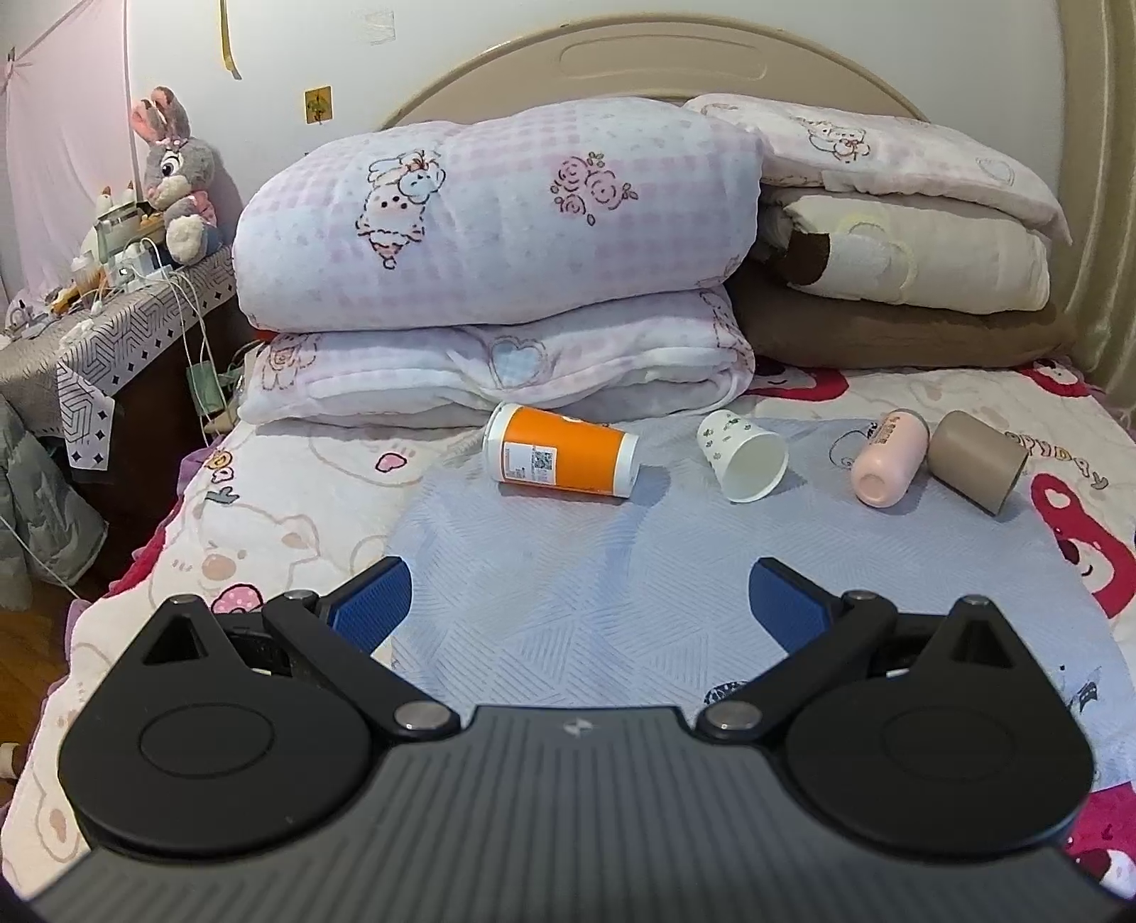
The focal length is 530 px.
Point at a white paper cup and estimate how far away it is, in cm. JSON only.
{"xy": [743, 454], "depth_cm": 46.1}
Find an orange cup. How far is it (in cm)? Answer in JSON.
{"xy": [560, 458], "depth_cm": 47.8}
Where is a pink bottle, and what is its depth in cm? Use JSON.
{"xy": [889, 468], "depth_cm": 42.9}
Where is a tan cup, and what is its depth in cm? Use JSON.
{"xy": [977, 462], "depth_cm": 41.5}
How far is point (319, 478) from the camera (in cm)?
56.8
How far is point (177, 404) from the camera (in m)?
1.007
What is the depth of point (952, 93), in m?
0.781
